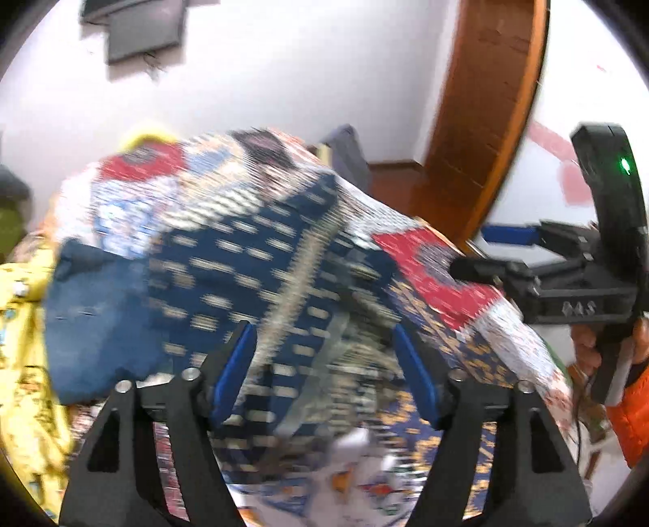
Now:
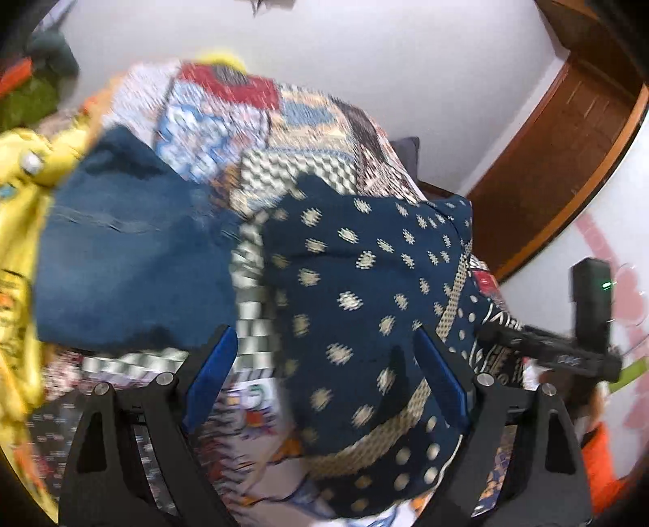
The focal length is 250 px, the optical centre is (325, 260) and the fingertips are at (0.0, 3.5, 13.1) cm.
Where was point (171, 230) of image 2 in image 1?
[122, 301]
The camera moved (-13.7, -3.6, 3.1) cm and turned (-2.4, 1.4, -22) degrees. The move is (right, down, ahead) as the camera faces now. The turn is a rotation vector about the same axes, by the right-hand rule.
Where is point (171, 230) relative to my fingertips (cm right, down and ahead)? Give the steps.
Same point in image 1: (122, 301)
Lens distortion: too large to triangulate
Depth ~ 24.3 cm
Right of the camera ~ -17.5 cm
Down from the camera ~ -3.5 cm
Offset = (right, down, depth) - fingertips = (-17.5, -3.5, 24.3) - (0.0, 3.5, 13.1) = (-17.5, -7.0, 11.2) cm
Between the fingers? no
